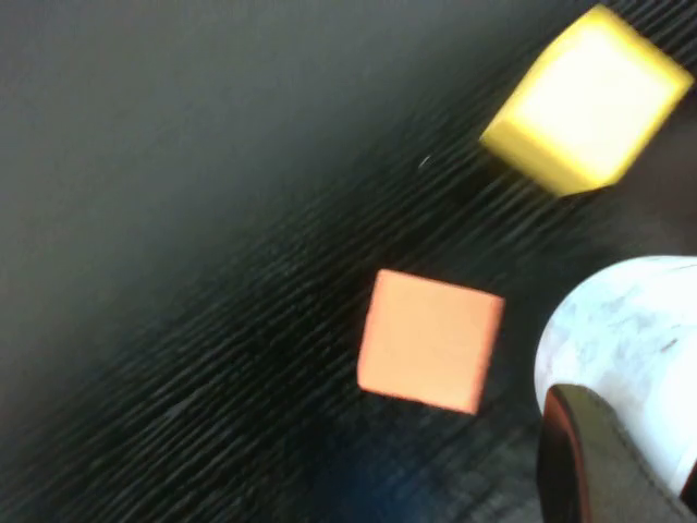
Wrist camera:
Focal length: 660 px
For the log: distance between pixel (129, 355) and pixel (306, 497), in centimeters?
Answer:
I get 8.8 centimeters.
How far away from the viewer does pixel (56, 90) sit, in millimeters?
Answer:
Pixel (56, 90) sits about 258 millimeters away.
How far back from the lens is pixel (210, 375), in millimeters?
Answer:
It's roughly 259 millimeters from the lens.
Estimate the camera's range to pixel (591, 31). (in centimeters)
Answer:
Its depth is about 20.9 centimeters.
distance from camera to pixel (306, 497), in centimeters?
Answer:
Pixel (306, 497) sits about 25.6 centimeters away.
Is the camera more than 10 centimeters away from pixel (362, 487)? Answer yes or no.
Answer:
yes
